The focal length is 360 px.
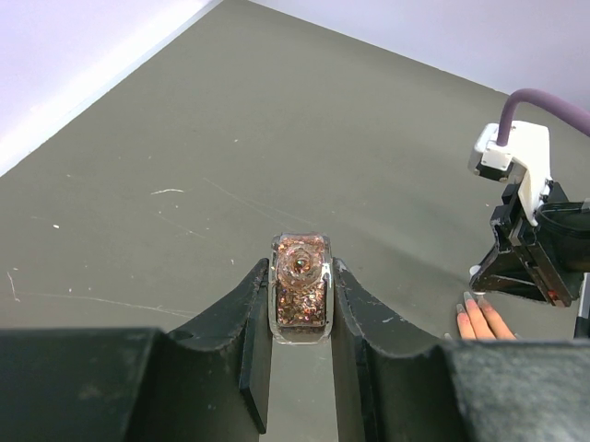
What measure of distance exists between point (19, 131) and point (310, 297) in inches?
22.26

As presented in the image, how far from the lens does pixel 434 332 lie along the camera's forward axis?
1.273 feet

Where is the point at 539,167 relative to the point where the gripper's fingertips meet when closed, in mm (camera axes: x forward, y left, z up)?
(119, -180, 60)

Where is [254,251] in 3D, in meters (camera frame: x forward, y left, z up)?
(0.429, 0.053, -0.036)

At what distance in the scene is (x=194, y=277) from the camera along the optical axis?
0.41 m

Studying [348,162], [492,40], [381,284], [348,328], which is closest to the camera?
[348,328]

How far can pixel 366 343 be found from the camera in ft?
0.22

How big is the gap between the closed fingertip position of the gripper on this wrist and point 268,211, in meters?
0.31

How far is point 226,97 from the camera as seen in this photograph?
562mm

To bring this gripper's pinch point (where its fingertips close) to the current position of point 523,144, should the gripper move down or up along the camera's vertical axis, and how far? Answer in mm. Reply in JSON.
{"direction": "up", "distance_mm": 76}

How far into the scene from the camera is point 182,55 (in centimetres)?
61.0

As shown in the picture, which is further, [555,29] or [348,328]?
[555,29]

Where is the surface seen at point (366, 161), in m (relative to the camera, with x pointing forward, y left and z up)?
(0.506, -0.094, 0.084)

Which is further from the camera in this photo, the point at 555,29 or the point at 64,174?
the point at 555,29

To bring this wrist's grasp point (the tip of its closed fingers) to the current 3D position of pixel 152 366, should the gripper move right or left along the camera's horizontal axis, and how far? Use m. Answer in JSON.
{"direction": "left", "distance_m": 0.017}

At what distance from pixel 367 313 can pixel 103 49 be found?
2.080 ft

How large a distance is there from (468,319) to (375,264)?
11.5 cm

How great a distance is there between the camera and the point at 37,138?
1.651 ft

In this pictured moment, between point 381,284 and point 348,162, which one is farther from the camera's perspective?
point 348,162

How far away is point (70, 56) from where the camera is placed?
20.16 inches

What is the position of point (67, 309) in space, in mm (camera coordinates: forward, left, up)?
(385, 250, -95)

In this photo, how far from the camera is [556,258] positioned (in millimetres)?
281

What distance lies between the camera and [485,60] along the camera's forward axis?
0.59 metres

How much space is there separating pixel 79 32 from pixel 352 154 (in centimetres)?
42.7

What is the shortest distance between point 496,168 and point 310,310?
8.75 inches

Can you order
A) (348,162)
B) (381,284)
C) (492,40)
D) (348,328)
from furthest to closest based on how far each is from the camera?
(492,40)
(348,162)
(381,284)
(348,328)
